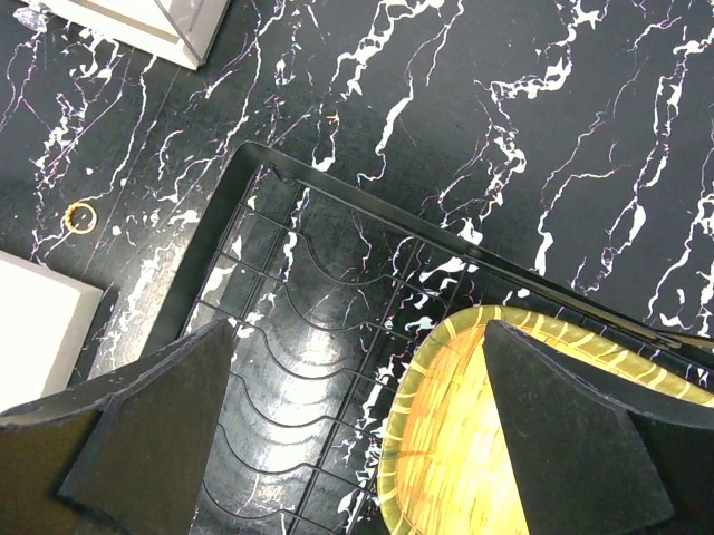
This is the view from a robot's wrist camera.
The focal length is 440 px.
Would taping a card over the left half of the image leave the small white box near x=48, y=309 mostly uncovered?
no
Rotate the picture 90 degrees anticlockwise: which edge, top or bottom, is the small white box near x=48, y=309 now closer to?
bottom
